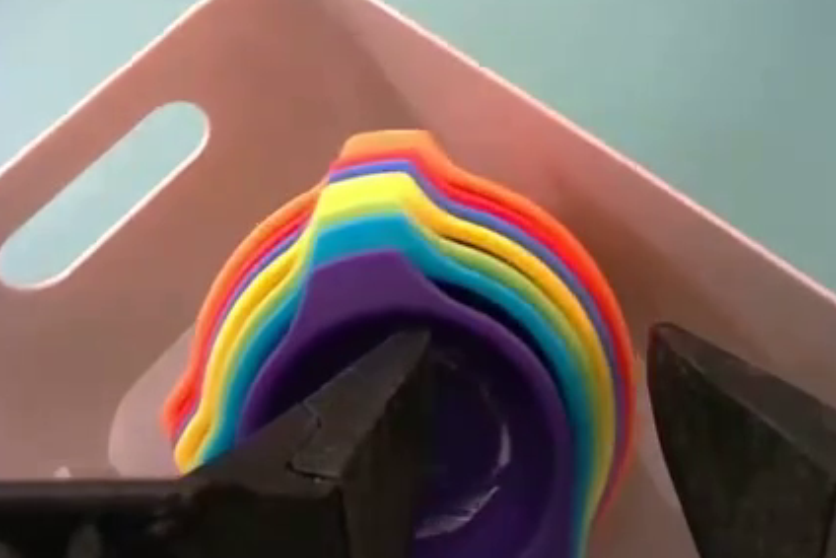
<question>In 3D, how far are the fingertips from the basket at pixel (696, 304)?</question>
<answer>44 millimeters</answer>
